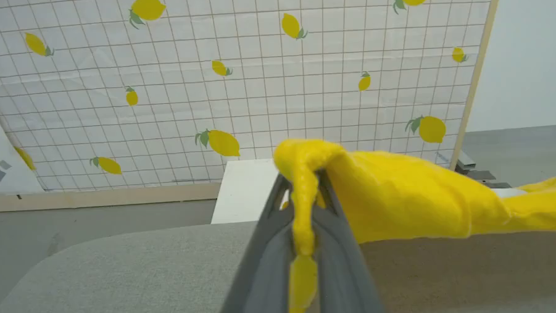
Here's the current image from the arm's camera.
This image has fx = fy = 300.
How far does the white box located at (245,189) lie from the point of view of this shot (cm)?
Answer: About 77.0 cm.
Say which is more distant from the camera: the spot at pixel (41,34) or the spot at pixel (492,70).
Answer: The spot at pixel (492,70).
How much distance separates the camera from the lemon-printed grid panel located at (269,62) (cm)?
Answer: About 71.7 cm.
